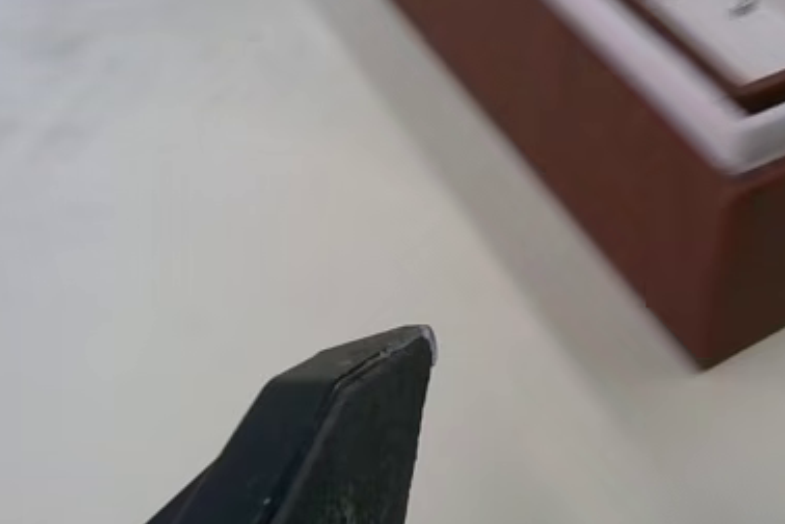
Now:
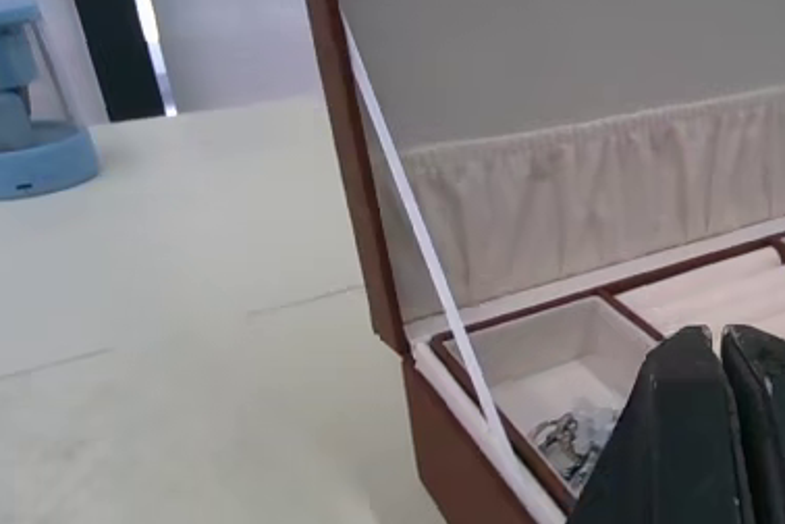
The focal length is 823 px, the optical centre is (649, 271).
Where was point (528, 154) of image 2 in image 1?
out of view
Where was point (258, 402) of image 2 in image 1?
out of view
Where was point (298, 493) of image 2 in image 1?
[243, 6]
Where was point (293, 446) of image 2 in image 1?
out of view
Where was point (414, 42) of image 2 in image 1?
out of view
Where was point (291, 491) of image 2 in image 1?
[236, 4]
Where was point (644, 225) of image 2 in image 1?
out of view
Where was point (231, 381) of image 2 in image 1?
out of view
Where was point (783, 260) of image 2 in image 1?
out of view
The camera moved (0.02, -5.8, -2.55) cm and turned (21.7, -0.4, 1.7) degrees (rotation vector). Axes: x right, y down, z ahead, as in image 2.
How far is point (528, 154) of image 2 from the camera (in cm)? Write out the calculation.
In image 1: out of view, so can't triangulate
Estimated depth ≈ 29.6 cm
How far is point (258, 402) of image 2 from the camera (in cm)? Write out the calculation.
In image 1: out of view, so can't triangulate
Estimated depth ≈ 33.4 cm
